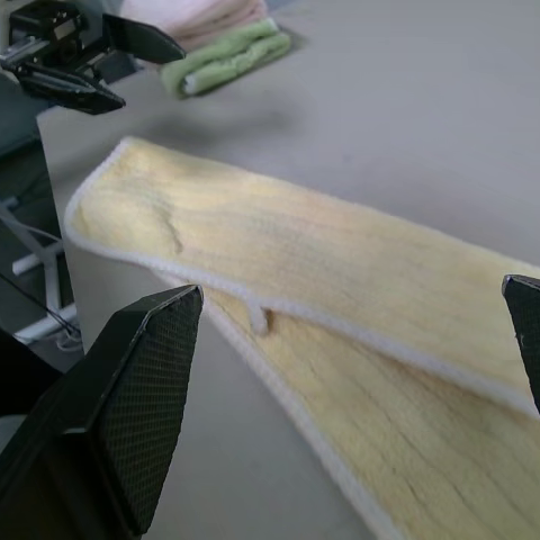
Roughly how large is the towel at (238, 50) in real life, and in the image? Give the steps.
Real size ≈ 16.0 cm
Endpoints: (164, 86), (280, 31)
Size in pixels = sqrt((280 - 164)^2 + (86 - 31)^2) = 128 px
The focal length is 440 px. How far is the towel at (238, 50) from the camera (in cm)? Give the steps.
Depth = focal length * real size / size in pixels = 440 * 16.0 / 128 = 55.0 cm
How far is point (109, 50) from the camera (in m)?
0.369
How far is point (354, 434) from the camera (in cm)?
19.4
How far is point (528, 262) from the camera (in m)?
0.236
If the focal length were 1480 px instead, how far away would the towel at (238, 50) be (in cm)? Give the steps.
Depth = focal length * real size / size in pixels = 1480 * 16.0 / 128 = 185.0 cm
